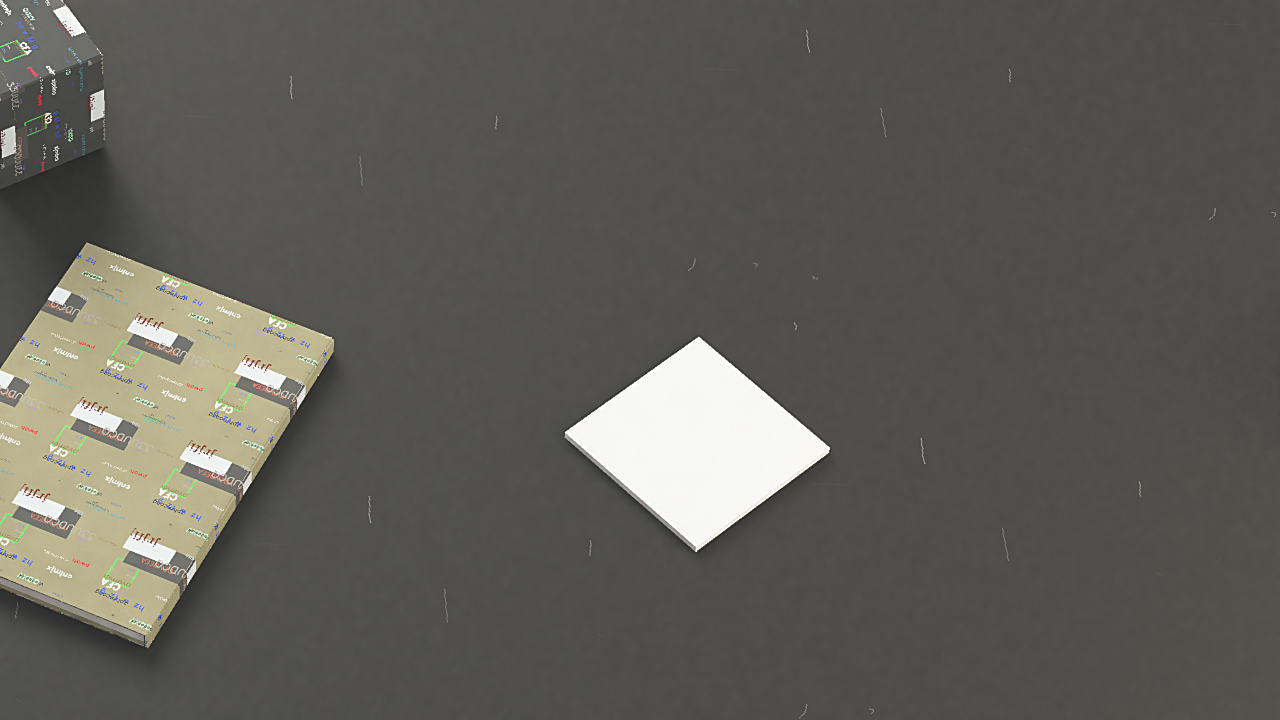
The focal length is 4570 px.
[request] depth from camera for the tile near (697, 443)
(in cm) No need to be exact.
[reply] 233
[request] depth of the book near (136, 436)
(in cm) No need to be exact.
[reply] 230
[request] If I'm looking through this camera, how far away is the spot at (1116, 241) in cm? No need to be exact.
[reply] 245
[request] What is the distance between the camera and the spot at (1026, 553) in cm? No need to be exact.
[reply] 231
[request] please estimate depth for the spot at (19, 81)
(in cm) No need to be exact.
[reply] 236
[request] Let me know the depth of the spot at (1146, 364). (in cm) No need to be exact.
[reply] 239
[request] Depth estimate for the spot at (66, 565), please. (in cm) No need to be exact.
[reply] 225
